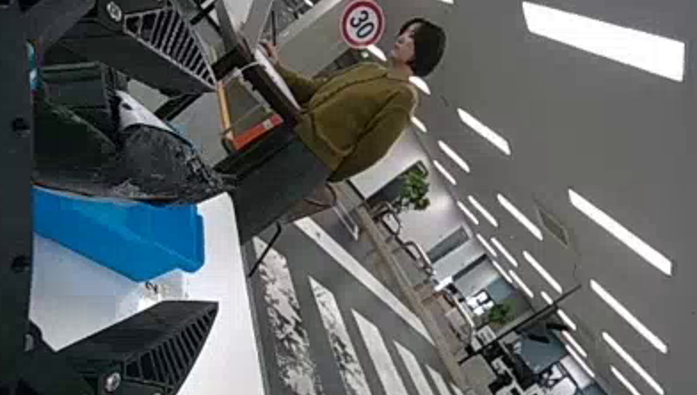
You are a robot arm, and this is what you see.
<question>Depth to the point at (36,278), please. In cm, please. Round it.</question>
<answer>37 centimeters</answer>
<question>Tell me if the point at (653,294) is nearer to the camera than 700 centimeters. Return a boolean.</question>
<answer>True</answer>
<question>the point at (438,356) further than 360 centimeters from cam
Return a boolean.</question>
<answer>True</answer>
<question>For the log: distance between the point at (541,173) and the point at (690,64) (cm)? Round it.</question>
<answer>283 centimeters</answer>
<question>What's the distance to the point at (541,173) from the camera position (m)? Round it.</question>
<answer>4.83 meters</answer>
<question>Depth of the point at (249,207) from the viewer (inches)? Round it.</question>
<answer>63 inches</answer>
